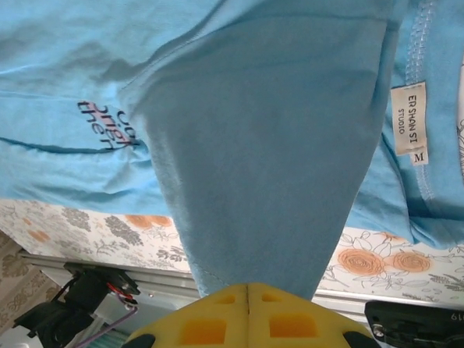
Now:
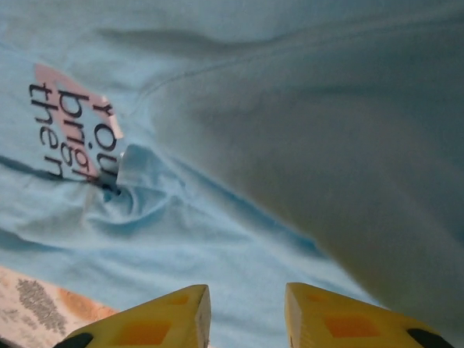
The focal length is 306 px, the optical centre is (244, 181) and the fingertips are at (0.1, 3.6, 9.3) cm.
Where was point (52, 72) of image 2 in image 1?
[80, 99]
